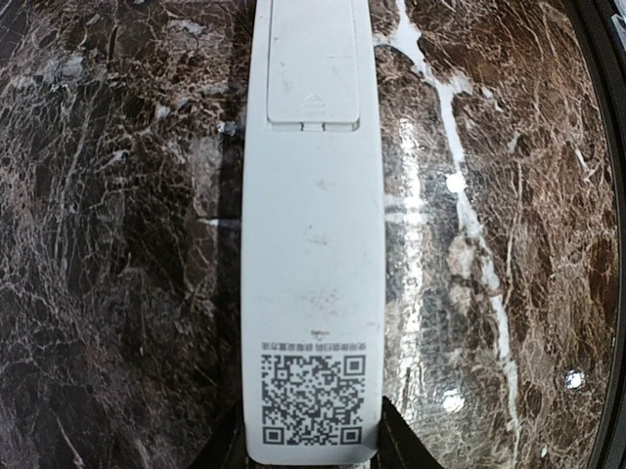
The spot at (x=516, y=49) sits 11.4cm from the camera.
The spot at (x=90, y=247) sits 9.6cm from the camera.
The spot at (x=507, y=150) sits 10.9cm from the camera.
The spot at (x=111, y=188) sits 9.8cm from the camera.
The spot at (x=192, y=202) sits 10.0cm from the camera.
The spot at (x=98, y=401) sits 9.2cm from the camera.
